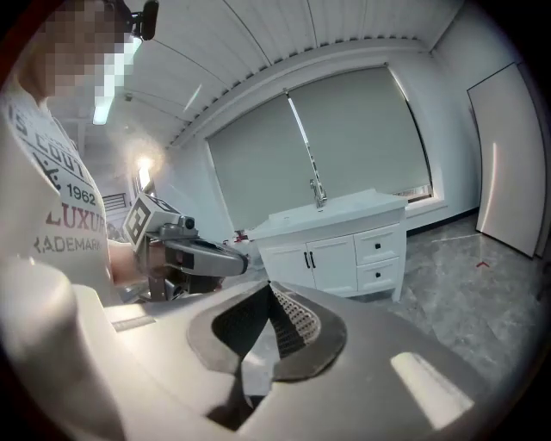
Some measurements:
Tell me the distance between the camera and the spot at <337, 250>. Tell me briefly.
I'd estimate 0.774 metres.
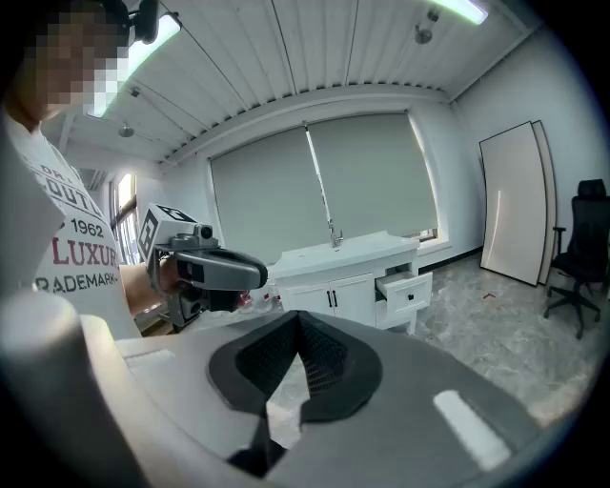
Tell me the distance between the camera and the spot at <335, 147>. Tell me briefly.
I'd estimate 1.900 metres.
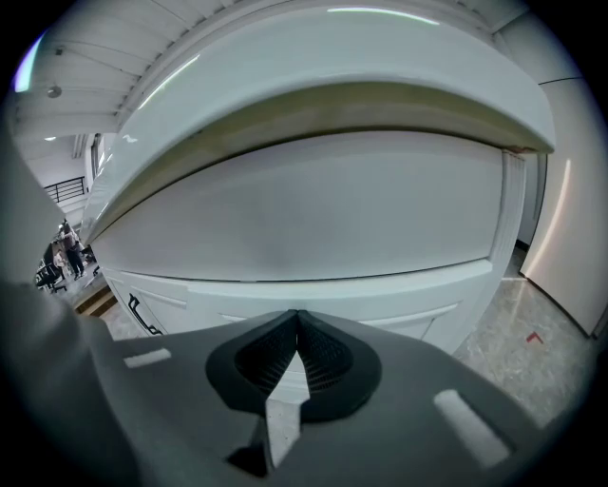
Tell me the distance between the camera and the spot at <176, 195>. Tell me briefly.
I'd estimate 0.089 metres.
